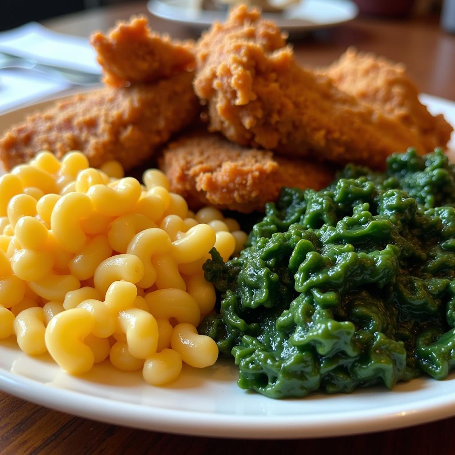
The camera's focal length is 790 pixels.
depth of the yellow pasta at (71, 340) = 12.5 inches
